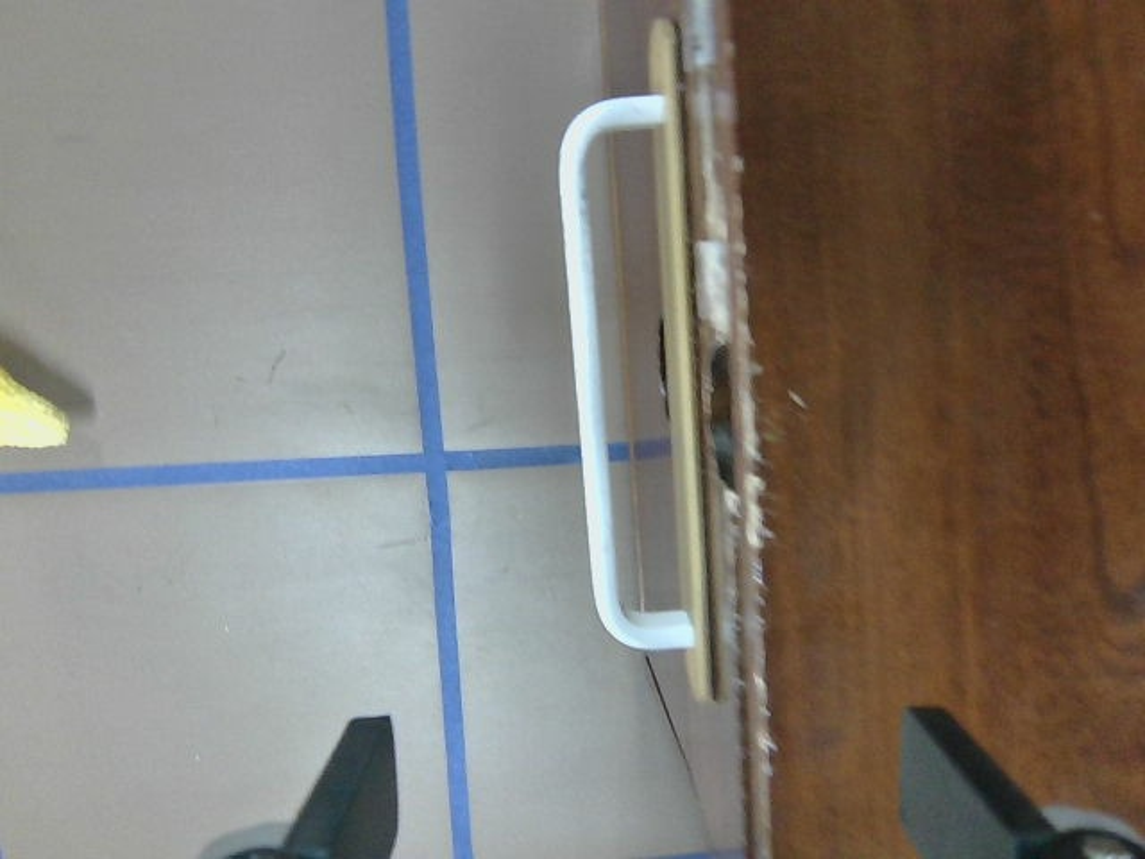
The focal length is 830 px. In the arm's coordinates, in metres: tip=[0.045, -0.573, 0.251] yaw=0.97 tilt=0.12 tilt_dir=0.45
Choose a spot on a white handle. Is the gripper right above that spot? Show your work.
White handle: pixel (646, 630)
Spot straight below the gripper: (586, 561)
Offset right in the image ~ 0.017 m
Offset up in the image ~ -0.022 m
Image right, in the arm's axes = (cos(yaw), sin(yaw)) = (cos(0.97), sin(0.97)) = (0.565, 0.825)
Image up, in the arm's axes = (-sin(yaw), cos(yaw)) = (-0.825, 0.565)
Move = offset right * image right + offset up * image up = 0.017 * (0.565, 0.825) + (-0.022) * (-0.825, 0.565) = (0.028, 0.002) m
Target = tip + move = (0.045, -0.573) + (0.028, 0.002) = (0.073, -0.571) m
Distance to move = sqrt(0.028**2 + 0.002**2) = 0.028 m
Lined up (within 0.02 m)? 0.028 >= 0.02, so no
